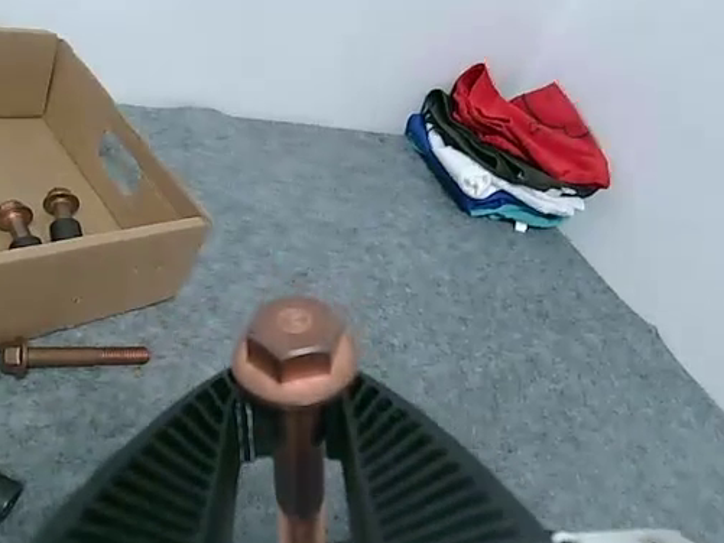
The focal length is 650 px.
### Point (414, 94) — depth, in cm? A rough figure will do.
72 cm

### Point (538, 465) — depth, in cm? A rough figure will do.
46 cm

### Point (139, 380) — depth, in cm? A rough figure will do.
35 cm

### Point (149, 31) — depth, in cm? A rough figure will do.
50 cm

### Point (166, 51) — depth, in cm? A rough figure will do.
52 cm

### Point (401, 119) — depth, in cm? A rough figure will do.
74 cm

